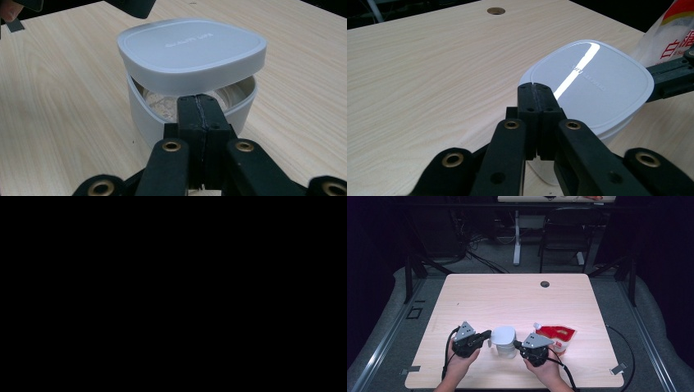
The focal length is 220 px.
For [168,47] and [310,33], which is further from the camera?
[310,33]

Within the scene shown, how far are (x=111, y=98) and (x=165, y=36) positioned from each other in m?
0.143

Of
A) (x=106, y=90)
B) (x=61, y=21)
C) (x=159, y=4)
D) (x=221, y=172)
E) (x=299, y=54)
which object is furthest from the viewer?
(x=159, y=4)

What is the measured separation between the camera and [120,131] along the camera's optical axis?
22.9 centimetres

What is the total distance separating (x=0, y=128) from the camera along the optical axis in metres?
0.228

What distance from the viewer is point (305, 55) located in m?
0.334

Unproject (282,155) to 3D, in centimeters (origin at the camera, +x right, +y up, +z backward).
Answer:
(10.7, -5.7, -21.5)

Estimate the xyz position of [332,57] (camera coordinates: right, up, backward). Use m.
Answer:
(0.244, 0.062, -0.333)

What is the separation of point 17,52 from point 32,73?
6.2 centimetres

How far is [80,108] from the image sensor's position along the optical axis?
0.818 feet

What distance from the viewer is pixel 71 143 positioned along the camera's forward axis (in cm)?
21.8

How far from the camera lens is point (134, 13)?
136 millimetres

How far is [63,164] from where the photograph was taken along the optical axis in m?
0.203

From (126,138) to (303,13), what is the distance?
42.8 centimetres

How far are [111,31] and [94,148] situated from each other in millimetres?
218

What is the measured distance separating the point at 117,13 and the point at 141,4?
30.5 centimetres

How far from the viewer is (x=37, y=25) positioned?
36.9 centimetres

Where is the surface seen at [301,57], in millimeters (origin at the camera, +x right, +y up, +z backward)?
(193, 62, -330)

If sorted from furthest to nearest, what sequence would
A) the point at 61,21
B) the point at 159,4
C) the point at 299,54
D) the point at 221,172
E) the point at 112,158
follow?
the point at 159,4 > the point at 61,21 > the point at 299,54 > the point at 112,158 > the point at 221,172

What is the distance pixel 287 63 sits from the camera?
31.8cm

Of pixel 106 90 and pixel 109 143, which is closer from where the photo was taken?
pixel 109 143

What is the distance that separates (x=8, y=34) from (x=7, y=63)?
0.274 ft

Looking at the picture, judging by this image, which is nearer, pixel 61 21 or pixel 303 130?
pixel 303 130
